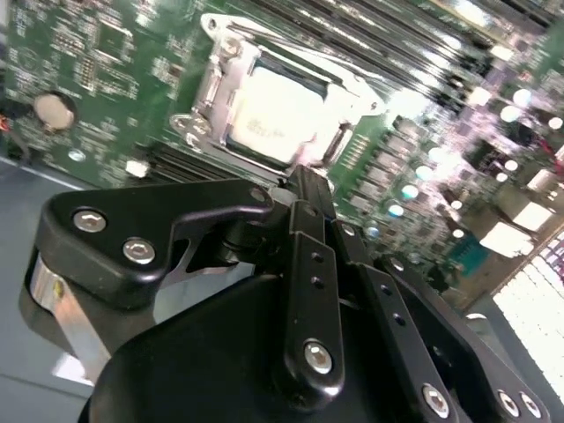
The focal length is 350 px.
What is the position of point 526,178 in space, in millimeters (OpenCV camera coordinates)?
(142, -18, 199)

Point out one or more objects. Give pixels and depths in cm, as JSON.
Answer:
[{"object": "cpu", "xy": [274, 120], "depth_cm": 18.9}]

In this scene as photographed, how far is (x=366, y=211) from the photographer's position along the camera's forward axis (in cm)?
22.4

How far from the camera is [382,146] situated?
20.3 centimetres

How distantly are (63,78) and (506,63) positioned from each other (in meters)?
0.235

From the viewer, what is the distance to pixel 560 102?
18.7cm

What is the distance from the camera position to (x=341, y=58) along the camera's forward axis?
178 millimetres

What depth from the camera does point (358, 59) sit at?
0.585ft

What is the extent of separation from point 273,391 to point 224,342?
0.012 meters

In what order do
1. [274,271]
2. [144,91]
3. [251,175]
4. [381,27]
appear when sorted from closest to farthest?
1. [274,271]
2. [381,27]
3. [144,91]
4. [251,175]

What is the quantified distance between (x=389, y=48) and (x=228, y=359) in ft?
0.552

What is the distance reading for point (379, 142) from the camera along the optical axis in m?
0.202

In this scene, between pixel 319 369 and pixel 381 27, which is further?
pixel 381 27

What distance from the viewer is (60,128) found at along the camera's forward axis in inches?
7.83

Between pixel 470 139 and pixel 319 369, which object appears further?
pixel 470 139

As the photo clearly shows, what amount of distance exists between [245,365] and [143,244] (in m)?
0.032

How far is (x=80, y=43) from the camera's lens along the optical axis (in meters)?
0.181

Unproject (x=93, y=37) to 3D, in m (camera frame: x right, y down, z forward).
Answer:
(-0.097, -0.089, 0.179)
